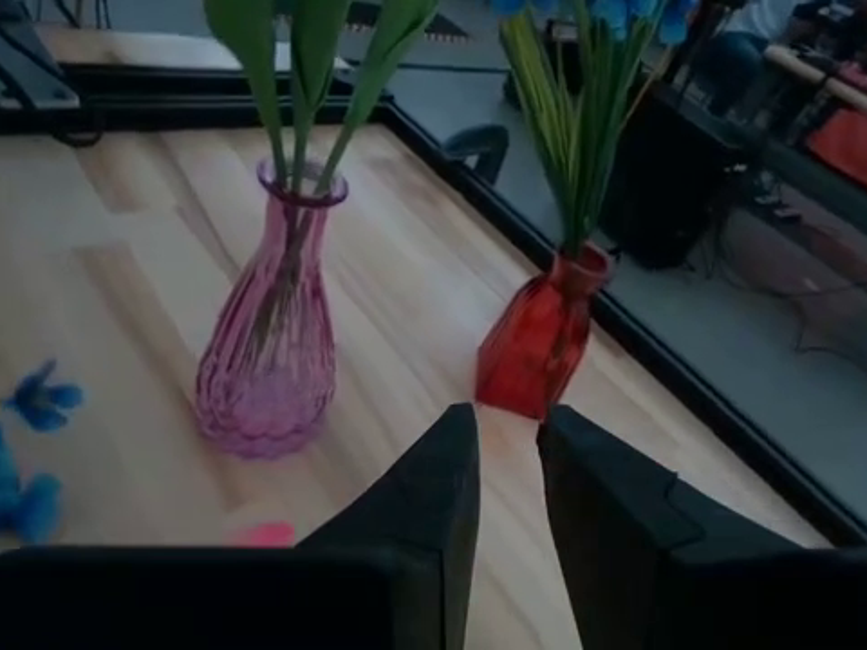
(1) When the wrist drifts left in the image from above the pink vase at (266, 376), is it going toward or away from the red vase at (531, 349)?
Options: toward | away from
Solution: away from
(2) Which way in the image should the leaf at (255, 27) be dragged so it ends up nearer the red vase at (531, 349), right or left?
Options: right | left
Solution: right
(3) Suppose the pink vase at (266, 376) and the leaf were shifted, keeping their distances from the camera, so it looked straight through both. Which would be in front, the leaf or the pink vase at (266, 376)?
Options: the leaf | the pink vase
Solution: the leaf
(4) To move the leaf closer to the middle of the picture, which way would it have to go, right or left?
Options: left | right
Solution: right
